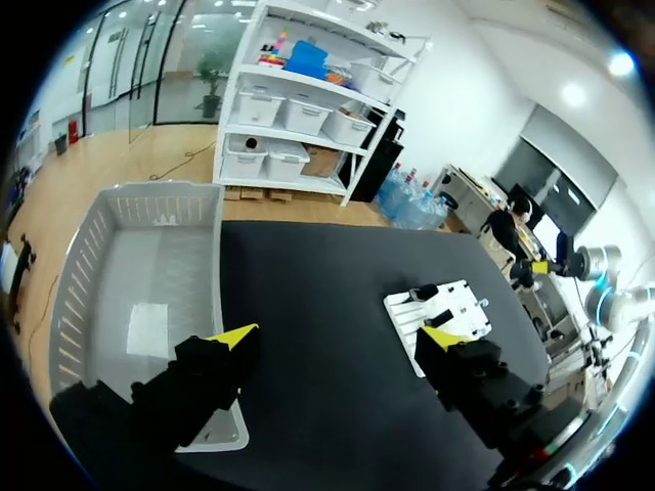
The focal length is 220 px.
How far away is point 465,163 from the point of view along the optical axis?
251.2 centimetres

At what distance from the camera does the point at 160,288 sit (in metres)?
0.217

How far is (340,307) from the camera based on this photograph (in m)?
0.323

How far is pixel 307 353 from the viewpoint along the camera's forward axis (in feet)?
0.828

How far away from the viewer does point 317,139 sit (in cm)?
137.9

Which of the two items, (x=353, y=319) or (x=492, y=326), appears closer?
(x=353, y=319)

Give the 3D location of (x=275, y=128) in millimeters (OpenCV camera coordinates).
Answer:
(-414, -818, 1246)

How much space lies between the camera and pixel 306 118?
4.079ft

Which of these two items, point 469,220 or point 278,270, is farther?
point 469,220

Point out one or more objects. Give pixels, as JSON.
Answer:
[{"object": "box", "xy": [143, 275]}]

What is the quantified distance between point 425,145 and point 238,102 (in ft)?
6.546

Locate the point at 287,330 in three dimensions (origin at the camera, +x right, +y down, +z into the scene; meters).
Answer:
(-0.066, 0.107, 0.264)

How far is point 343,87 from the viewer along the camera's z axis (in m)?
1.139

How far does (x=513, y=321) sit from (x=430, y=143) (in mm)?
2265

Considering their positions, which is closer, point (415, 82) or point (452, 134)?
point (415, 82)

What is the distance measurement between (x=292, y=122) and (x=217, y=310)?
1416 mm

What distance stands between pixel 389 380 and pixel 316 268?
8.40 inches

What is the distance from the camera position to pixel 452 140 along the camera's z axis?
7.080ft
